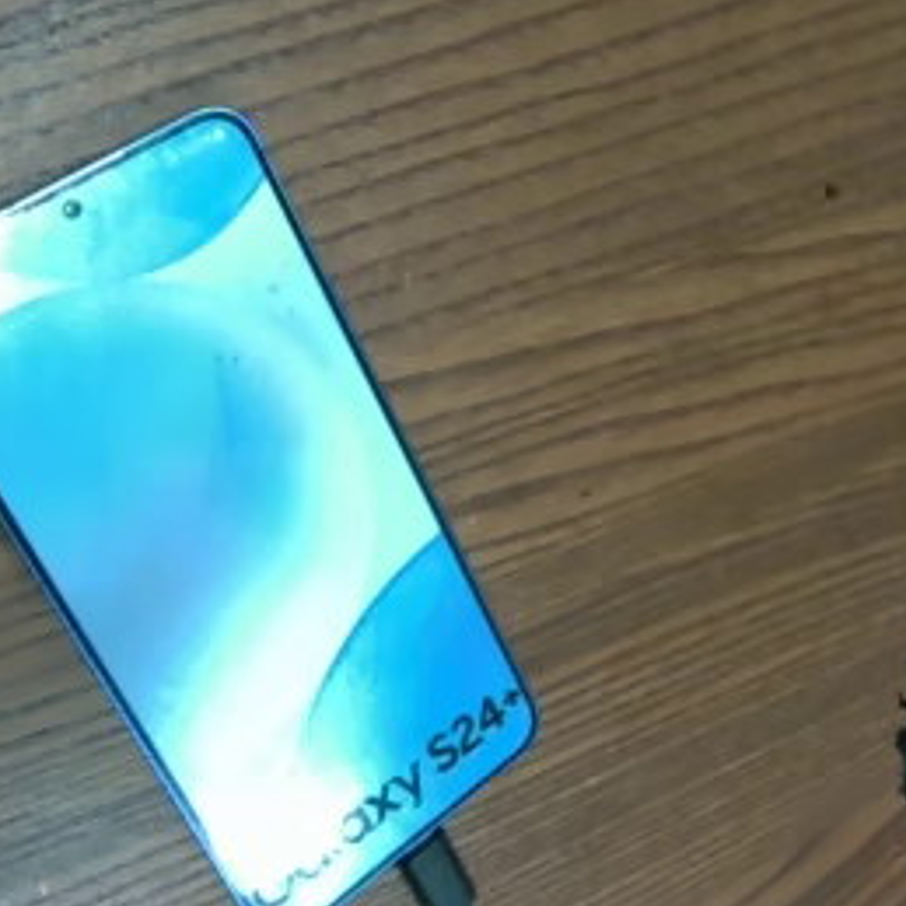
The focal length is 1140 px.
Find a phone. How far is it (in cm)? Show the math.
Pixel: (117, 323)
Edges: (58, 611), (399, 441)
Apparent span = sqrt((399 - 58)**2 + (611 - 441)**2) = 381 px
Actual span ~ 7.4 cm
Distance from the camera = focal length * actual span / apparent span = 1140 * 7.4 / 381 = 22.1 cm
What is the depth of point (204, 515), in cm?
21.9
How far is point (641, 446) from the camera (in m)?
0.275
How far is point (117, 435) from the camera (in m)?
0.211
